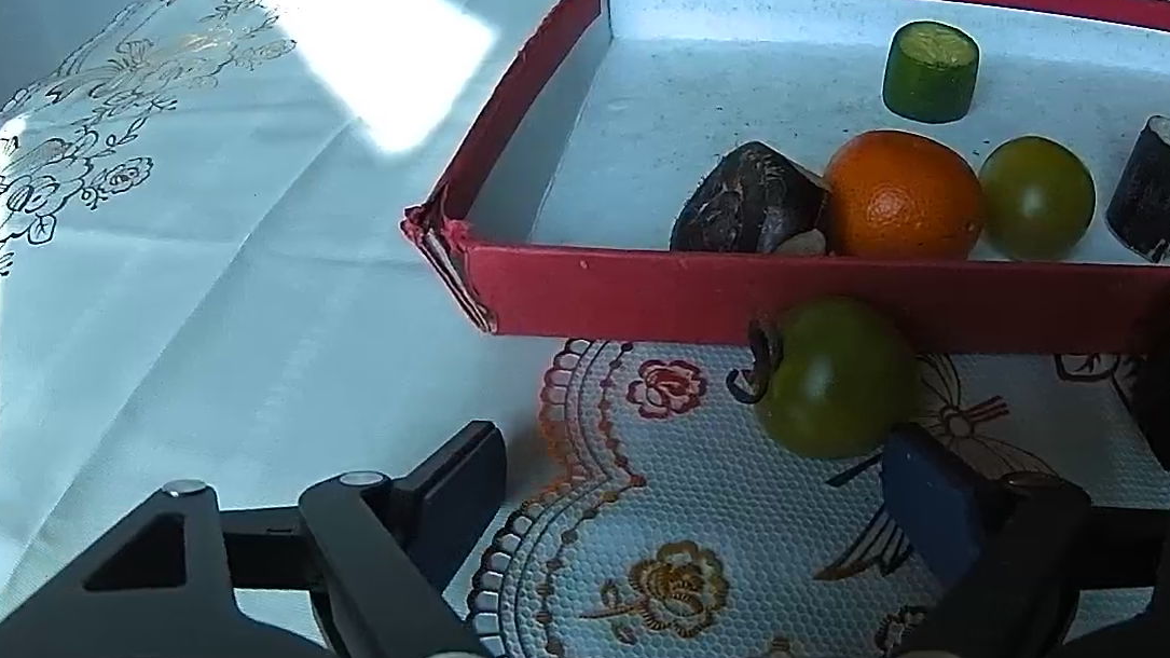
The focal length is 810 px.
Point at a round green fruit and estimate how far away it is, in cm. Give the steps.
Position in the image: (843, 379)
Edge pixels: (766, 432), (894, 328)
Span in the image = sqrt((894 - 766)^2 + (432 - 328)^2) = 165 px
True span: about 3.2 cm
Depth = focal length * true span / span in the image = 810 * 3.2 / 165 = 15.7 cm
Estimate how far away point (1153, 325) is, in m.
0.173
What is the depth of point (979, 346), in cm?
18.2
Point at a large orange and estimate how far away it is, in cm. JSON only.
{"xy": [904, 199], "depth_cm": 18.6}
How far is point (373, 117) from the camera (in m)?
0.291
